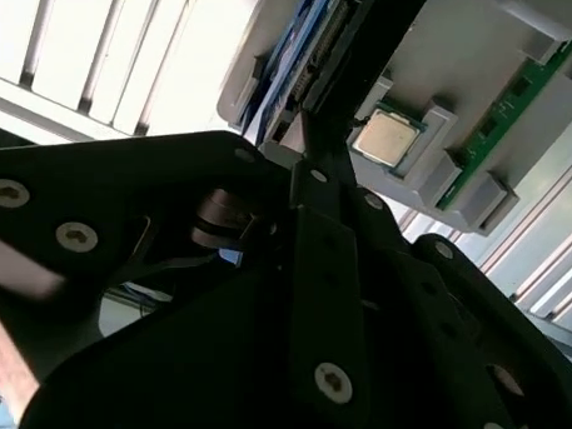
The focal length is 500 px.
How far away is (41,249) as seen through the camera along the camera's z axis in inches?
2.73

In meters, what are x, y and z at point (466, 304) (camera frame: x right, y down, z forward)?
(0.040, 0.020, 0.111)

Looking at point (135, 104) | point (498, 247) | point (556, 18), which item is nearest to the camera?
point (556, 18)

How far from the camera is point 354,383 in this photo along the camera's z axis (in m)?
0.07

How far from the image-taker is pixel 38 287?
0.07 metres

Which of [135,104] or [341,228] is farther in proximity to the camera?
[135,104]

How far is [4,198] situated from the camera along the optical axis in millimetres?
74

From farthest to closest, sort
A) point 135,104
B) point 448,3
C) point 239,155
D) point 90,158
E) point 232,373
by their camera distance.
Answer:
1. point 135,104
2. point 448,3
3. point 239,155
4. point 90,158
5. point 232,373

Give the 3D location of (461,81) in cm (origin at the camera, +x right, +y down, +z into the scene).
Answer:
(10.8, -8.2, 30.2)

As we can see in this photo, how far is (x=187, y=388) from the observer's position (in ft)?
0.21

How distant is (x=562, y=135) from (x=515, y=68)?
0.07m

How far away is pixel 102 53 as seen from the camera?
301 mm

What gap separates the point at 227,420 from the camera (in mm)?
63

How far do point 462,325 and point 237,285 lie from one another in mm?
40

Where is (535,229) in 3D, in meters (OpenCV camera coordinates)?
(0.183, 0.011, 0.369)

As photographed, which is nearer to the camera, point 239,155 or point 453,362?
point 453,362

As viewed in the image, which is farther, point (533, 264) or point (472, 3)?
point (533, 264)

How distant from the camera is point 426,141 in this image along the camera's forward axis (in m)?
0.31

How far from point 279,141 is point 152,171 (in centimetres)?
7.7

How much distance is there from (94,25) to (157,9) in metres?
0.04

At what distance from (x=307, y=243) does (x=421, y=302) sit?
2.3 centimetres

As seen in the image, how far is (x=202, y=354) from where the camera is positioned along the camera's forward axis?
0.07 metres
